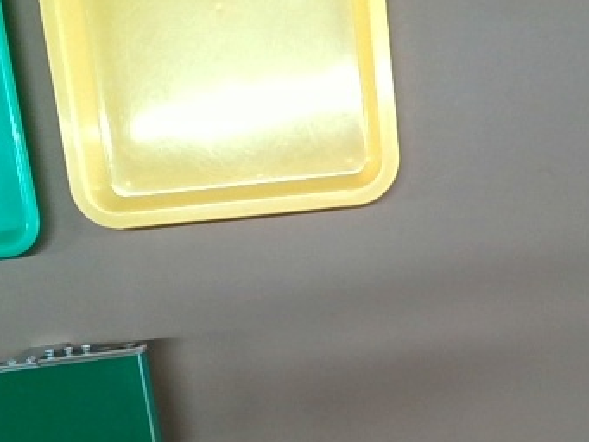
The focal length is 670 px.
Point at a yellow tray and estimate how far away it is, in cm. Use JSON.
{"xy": [211, 44], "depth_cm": 54.1}
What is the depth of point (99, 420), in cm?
52.5
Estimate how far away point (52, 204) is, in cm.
56.1
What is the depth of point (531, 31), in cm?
54.5
